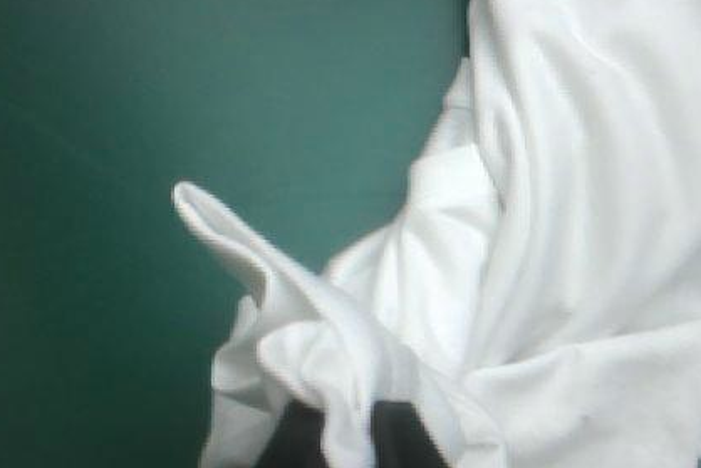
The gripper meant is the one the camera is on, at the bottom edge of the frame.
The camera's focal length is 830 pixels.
The cloth located at x=576, y=299, left of the hand or right of it? Format: JSON
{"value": "right"}
gripper pushed 11 centimeters where it points... still short of the cloth located at x=576, y=299? Format: JSON
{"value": true}
